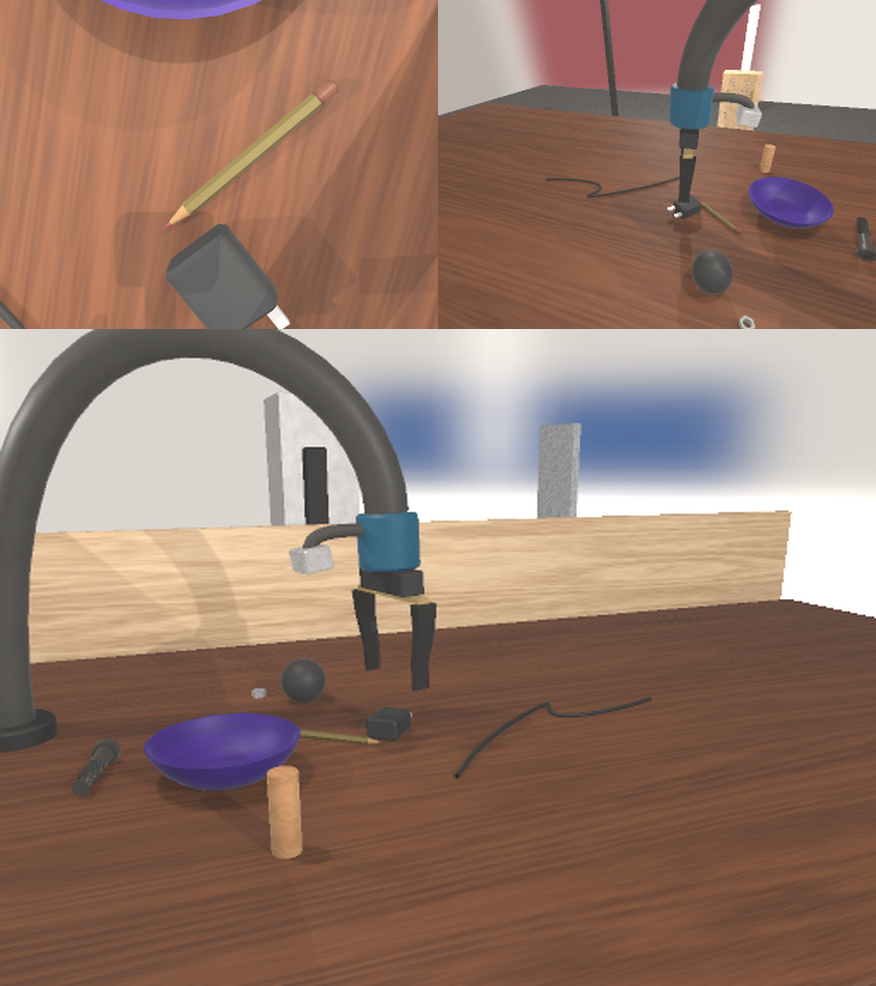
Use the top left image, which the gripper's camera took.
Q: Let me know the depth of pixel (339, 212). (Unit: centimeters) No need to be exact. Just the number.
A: 20
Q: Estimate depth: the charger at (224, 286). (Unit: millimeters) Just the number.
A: 175
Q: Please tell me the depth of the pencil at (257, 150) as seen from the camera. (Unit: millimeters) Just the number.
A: 184
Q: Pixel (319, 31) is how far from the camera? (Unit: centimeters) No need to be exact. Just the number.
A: 18
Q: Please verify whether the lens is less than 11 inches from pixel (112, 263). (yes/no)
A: Yes.
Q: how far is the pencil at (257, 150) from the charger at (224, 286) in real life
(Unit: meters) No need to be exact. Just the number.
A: 0.07
